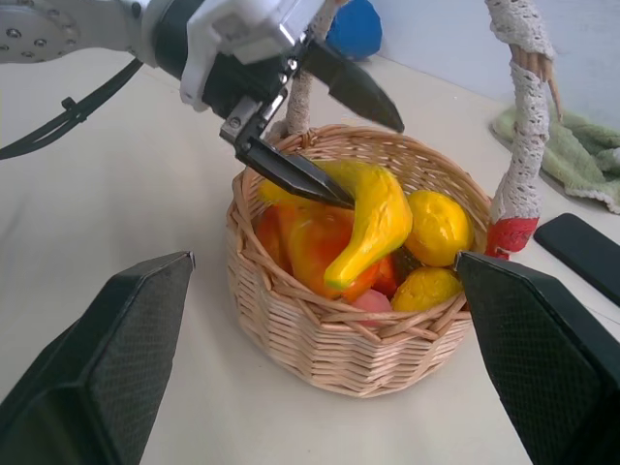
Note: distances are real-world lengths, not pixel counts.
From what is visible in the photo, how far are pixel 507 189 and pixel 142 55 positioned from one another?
197 millimetres

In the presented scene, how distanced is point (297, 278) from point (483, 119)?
1.616 feet

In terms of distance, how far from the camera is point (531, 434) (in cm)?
6.8

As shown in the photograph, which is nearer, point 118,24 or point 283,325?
point 118,24

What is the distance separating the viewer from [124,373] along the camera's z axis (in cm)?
6.3

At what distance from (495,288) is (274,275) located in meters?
0.152

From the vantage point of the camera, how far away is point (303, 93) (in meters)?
0.279

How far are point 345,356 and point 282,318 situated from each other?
43mm

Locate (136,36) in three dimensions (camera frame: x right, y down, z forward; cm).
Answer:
(-8.6, -9.9, 19.2)

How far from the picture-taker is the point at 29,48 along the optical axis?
199 mm

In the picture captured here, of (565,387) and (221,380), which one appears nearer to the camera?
(565,387)

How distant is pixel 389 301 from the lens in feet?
0.909

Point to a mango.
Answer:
(310, 242)

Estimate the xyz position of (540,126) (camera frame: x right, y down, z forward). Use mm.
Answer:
(99, -44, 160)

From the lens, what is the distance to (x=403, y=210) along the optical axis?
207mm

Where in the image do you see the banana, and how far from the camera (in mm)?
[373,219], 195 mm

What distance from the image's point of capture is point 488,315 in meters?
0.085

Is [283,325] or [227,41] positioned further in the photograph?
[283,325]

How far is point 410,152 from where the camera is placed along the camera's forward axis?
33.3 cm
